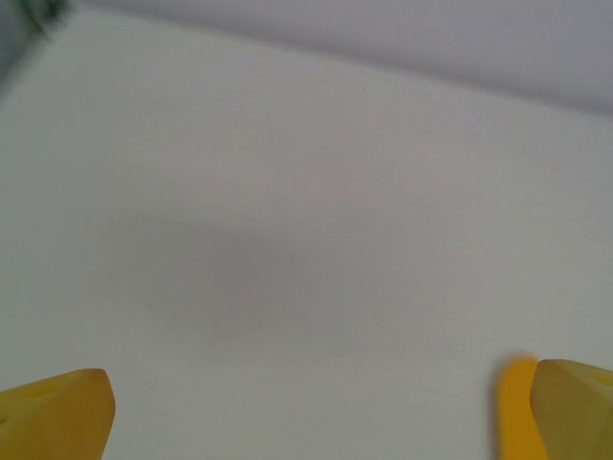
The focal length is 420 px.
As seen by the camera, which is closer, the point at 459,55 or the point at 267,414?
the point at 267,414

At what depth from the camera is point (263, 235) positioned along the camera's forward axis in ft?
1.020

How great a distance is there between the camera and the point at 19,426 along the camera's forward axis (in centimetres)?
6.8

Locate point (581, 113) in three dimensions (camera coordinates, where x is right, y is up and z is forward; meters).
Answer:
(0.301, 0.127, 0.458)

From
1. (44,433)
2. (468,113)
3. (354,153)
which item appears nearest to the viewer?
(44,433)

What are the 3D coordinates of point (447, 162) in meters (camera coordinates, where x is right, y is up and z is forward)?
(0.128, 0.062, 0.384)

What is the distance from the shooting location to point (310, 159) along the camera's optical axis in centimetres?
35.8

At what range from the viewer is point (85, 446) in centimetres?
8.5

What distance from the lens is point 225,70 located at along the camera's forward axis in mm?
405

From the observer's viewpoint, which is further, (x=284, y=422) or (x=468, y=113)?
(x=468, y=113)

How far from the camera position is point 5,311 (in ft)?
0.827

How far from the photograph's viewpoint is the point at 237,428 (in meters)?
0.238

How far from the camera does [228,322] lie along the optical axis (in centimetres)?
27.1

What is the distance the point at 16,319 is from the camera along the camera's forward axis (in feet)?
0.822

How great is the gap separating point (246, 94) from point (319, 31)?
13.2cm

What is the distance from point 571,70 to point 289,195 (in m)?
0.353

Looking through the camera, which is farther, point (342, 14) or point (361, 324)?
point (342, 14)

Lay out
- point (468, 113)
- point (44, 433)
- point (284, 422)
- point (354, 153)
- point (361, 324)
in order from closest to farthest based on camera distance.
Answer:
point (44, 433) < point (284, 422) < point (361, 324) < point (354, 153) < point (468, 113)

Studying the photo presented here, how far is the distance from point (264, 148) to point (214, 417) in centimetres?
21.3

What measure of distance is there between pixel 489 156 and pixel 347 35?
0.662ft

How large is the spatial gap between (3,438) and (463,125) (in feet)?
1.402

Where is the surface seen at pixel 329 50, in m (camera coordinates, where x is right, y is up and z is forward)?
(0.025, 0.195, 0.458)

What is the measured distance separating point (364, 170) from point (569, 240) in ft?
0.602
